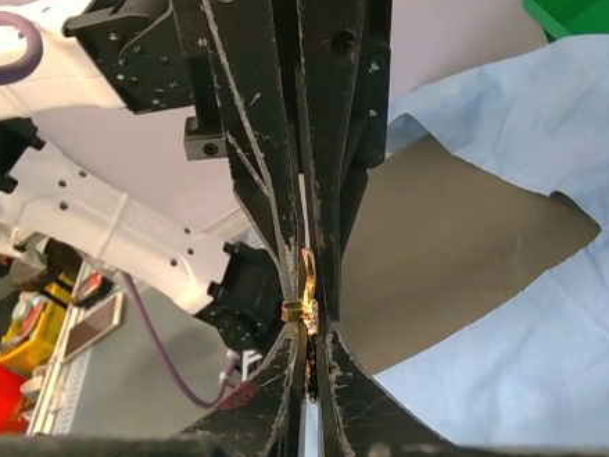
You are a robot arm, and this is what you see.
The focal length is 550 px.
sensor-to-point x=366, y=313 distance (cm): 58.4
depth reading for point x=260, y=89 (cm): 15.8
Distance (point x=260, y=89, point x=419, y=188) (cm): 51.6
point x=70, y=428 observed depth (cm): 79.9
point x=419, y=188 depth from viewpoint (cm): 65.2
